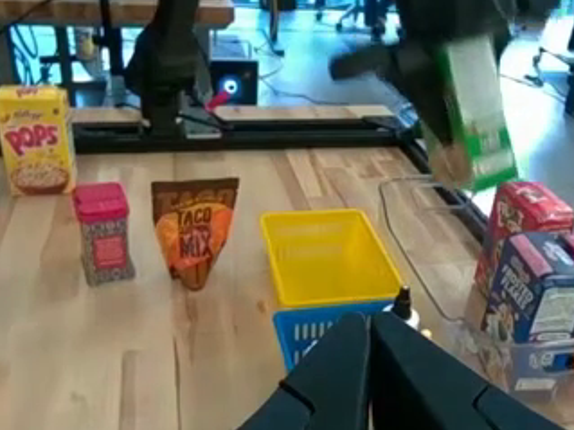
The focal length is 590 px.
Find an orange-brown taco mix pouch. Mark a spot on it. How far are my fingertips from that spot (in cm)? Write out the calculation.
Where the fingertips would meet: at (381, 347), depth: about 10.9 cm
Orange-brown taco mix pouch: at (193, 204), depth: about 54.5 cm
Forward = object depth - fingertip depth = 54.5 - 10.9 = 43.6 cm
Right of the fingertips: about -13.2 cm
Down from the fingertips: about -5.8 cm
Straight-line distance = sqrt(forward^2 + right^2 + down^2) = sqrt(43.6^2 + (-13.2)^2 + (-5.8)^2) = 45.9 cm
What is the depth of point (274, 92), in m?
3.22
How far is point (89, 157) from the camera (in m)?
0.81
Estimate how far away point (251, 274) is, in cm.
61.6
